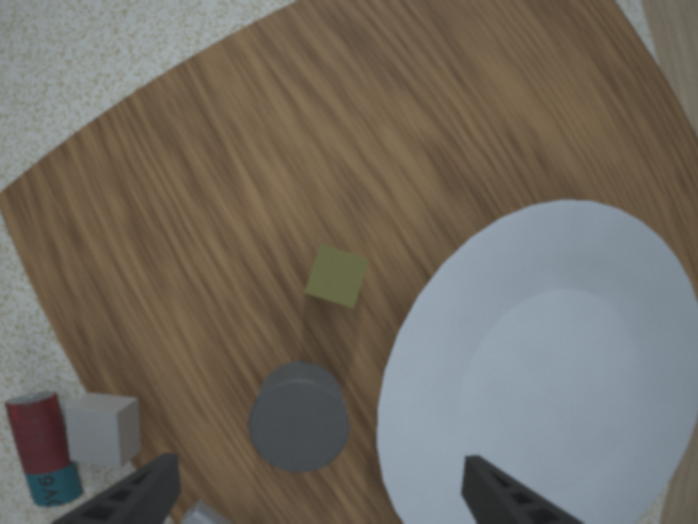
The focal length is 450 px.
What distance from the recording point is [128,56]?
224 mm

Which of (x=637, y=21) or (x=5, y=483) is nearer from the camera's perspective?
(x=5, y=483)

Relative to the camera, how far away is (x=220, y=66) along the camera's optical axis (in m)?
0.228

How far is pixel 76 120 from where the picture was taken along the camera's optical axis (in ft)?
0.723

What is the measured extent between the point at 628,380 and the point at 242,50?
0.304 metres

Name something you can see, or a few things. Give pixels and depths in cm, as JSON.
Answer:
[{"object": "cylinder", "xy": [298, 418], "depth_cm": 18.4}, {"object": "battery", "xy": [44, 449], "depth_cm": 18.5}, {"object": "block", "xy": [103, 430], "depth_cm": 18.7}, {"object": "cube", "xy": [336, 275], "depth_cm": 20.6}, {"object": "plate", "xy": [546, 367], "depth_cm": 23.4}]

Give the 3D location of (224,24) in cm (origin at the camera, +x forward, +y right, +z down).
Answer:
(23.0, -7.0, -13.8)

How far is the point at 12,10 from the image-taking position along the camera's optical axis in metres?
0.217

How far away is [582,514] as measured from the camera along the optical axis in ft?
0.745

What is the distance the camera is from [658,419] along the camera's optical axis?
0.233m

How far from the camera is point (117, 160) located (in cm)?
22.1

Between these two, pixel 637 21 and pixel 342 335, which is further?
pixel 637 21

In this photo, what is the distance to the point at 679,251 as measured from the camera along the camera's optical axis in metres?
0.250

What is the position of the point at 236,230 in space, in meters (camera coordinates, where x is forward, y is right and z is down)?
(0.226, -0.058, -0.016)

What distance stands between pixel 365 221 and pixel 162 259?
109 millimetres

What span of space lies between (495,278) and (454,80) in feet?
0.371

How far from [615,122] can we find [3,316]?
0.400m
